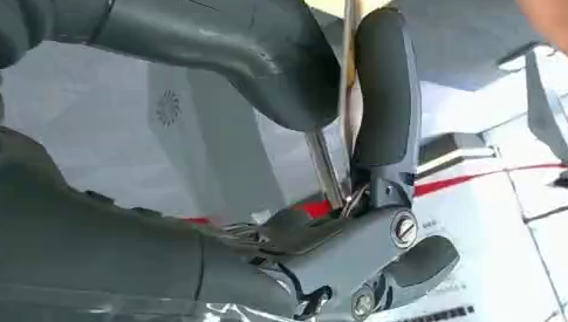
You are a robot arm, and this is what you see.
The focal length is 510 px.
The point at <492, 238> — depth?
That's 4.97m.
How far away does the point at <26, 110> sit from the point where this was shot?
It's 2.30m away.
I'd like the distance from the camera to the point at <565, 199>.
It's 5.52m away.
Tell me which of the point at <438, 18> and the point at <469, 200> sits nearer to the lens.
The nearer one is the point at <438, 18>.
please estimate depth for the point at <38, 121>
Approximately 2.43m.
